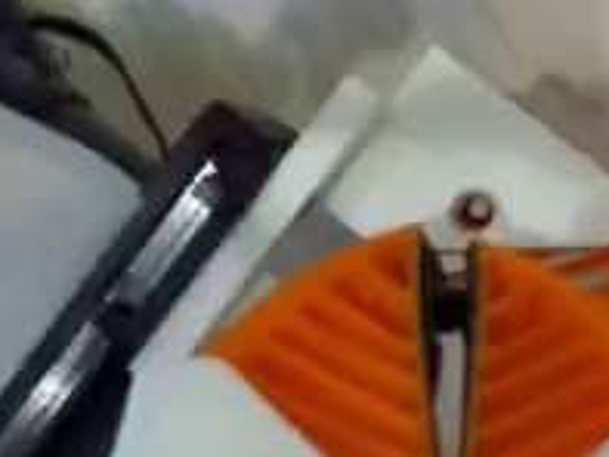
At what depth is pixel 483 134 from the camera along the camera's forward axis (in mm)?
220

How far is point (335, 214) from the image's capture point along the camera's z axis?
0.224 metres

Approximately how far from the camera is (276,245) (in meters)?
0.219

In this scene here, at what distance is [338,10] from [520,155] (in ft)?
0.645

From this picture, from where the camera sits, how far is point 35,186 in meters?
0.206

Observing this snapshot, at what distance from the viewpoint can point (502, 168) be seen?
22.0 cm

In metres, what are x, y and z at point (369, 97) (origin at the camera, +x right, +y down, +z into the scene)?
(0.013, -0.025, 0.218)

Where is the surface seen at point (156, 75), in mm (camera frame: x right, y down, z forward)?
(-54, -57, 427)

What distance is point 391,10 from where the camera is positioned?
1.302 feet

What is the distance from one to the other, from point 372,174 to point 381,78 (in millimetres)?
184

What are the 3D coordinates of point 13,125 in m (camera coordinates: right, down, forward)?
(-0.050, -0.018, 0.202)

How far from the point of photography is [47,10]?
1.434 ft

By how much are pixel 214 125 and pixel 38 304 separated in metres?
0.047

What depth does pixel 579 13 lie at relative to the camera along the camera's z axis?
37.7cm

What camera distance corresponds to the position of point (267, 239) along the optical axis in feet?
0.709
